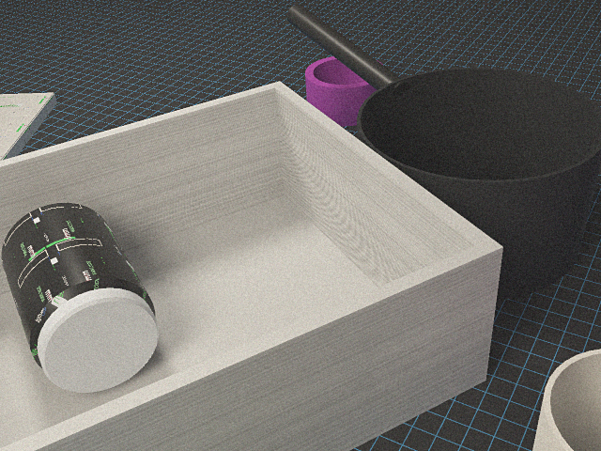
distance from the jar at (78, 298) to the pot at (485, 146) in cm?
Roughly 42.3 centimetres.
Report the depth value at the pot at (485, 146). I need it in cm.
About 70.4 centimetres from the camera.
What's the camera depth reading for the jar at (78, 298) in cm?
It's about 47.4 centimetres away.
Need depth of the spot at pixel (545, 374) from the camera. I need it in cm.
It's about 50.9 centimetres away.
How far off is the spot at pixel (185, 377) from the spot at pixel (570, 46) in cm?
About 81.3 centimetres apart.
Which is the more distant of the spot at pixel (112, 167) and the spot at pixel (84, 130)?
The spot at pixel (84, 130) sits farther back.
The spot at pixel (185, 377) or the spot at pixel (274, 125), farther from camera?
The spot at pixel (274, 125), by depth.
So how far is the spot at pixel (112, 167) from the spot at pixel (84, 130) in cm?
They're about 28.6 centimetres apart.
